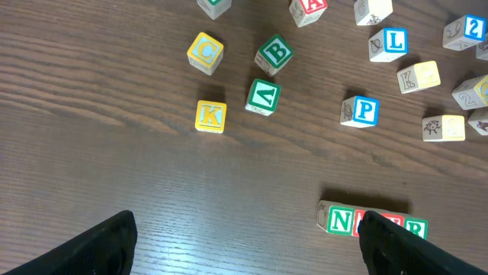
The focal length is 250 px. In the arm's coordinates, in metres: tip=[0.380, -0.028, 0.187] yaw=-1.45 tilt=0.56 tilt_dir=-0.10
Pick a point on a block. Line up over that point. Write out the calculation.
Block: at (465, 31)
Where the gripper would land: (221, 181)
Offset right in the picture ≈ 0.293 m
Offset up in the picture ≈ 0.185 m
Picture right, in the arm's axes = (cos(yaw), sin(yaw)) = (cos(-1.45), sin(-1.45)) = (0.121, -0.993)
Picture up, in the arm's axes = (-sin(yaw), cos(yaw)) = (0.993, 0.121)
Move = offset right × picture right + offset up × picture up = 0.293 × (0.121, -0.993) + 0.185 × (0.993, 0.121) = (0.219, -0.269) m
Target = tip + move = (0.380, -0.028) + (0.219, -0.269) = (0.599, -0.297) m
Length of the move = √(0.219² + (-0.269)²) = 0.347 m
Lined up already (within 0.02 m)? 0.347 ≥ 0.02, so no
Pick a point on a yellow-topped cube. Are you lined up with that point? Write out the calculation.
Yellow-topped cube: at (210, 110)
Where the gripper would land: (221, 181)
Offset right in the picture ≈ -0.015 m
Offset up in the picture ≈ 0.076 m
Picture right, in the arm's axes = (cos(yaw), sin(yaw)) = (cos(-1.45), sin(-1.45)) = (0.121, -0.993)
Picture up, in the arm's axes = (-sin(yaw), cos(yaw)) = (0.993, 0.121)
Move = offset right × picture right + offset up × picture up = -0.015 × (0.121, -0.993) + 0.076 × (0.993, 0.121) = (0.074, 0.024) m
Target = tip + move = (0.380, -0.028) + (0.074, 0.024) = (0.454, -0.004) m
Length of the move = √(0.074² + 0.024²) = 0.078 m
Lined up (within 0.02 m)? 0.078 ≥ 0.02, so no
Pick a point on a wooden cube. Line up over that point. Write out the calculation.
Wooden cube: at (389, 42)
Where the gripper would land: (221, 181)
Offset right in the picture ≈ 0.191 m
Offset up in the picture ≈ 0.164 m
Picture right, in the arm's axes = (cos(yaw), sin(yaw)) = (cos(-1.45), sin(-1.45)) = (0.121, -0.993)
Picture up, in the arm's axes = (-sin(yaw), cos(yaw)) = (0.993, 0.121)
Move = offset right × picture right + offset up × picture up = 0.191 × (0.121, -0.993) + 0.164 × (0.993, 0.121) = (0.186, -0.170) m
Target = tip + move = (0.380, -0.028) + (0.186, -0.170) = (0.566, -0.198) m
Length of the move = √(0.186² + (-0.170)²) = 0.252 m
Lined up already (within 0.02 m)? 0.252 ≥ 0.02, so no
